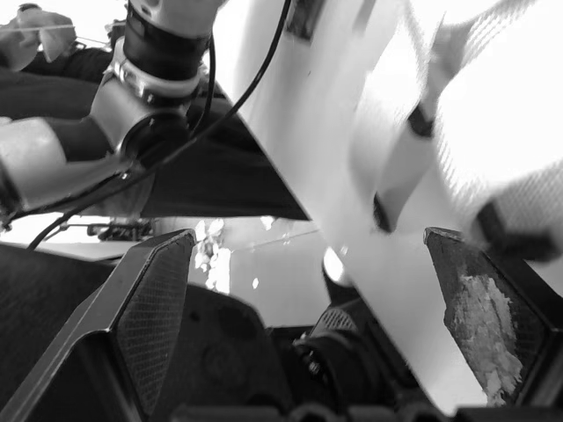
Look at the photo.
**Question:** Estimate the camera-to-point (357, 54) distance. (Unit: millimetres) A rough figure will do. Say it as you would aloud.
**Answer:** two hundred four millimetres

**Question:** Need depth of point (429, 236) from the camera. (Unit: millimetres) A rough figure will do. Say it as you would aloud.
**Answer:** one hundred two millimetres

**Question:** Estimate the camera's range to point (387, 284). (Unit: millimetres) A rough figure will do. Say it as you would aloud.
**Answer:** one hundred seventy-seven millimetres

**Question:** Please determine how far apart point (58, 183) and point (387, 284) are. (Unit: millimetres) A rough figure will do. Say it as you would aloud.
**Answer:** two hundred forty-five millimetres

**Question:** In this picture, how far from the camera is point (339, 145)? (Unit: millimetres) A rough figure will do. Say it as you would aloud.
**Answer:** two hundred eighteen millimetres

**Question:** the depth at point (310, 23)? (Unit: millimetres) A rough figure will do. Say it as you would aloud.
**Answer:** two hundred fifty-two millimetres

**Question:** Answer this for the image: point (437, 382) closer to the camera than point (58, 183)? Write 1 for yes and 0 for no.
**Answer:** 1

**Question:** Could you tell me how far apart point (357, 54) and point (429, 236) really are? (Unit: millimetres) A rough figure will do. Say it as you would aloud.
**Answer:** one hundred forty-five millimetres

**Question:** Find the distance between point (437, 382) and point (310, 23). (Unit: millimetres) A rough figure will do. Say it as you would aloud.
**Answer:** two hundred forty-two millimetres

